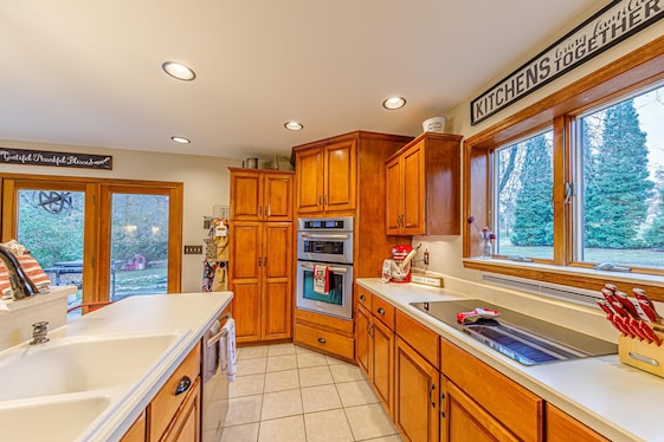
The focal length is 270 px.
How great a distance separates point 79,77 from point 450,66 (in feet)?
7.98

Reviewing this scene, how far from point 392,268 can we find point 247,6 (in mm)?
2009

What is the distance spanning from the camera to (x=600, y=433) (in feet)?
1.92

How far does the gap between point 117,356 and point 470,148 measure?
2.32 meters

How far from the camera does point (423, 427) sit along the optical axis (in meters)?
1.31

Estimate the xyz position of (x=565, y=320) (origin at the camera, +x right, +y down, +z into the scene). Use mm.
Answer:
(1076, 462, 1190)

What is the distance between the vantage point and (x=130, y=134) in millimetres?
2932

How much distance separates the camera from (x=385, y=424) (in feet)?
5.75

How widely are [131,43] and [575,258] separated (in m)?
2.64

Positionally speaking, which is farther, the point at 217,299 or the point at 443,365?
the point at 217,299

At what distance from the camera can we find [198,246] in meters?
3.58

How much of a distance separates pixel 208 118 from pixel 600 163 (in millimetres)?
2795

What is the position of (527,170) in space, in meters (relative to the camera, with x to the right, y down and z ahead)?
(1.27, -0.32, 1.71)

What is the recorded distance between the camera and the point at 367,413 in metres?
1.87

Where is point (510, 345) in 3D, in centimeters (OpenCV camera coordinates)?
(69, 48, 100)

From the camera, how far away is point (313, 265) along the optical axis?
2865 millimetres

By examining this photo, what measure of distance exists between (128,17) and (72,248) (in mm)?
3177

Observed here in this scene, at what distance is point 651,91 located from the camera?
3.68ft

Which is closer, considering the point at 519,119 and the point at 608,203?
the point at 608,203

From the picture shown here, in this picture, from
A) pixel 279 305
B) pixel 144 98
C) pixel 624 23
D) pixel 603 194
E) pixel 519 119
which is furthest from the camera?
pixel 279 305

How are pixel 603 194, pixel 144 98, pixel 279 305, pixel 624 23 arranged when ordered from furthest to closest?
pixel 279 305
pixel 144 98
pixel 603 194
pixel 624 23

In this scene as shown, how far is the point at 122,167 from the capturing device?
11.2 feet
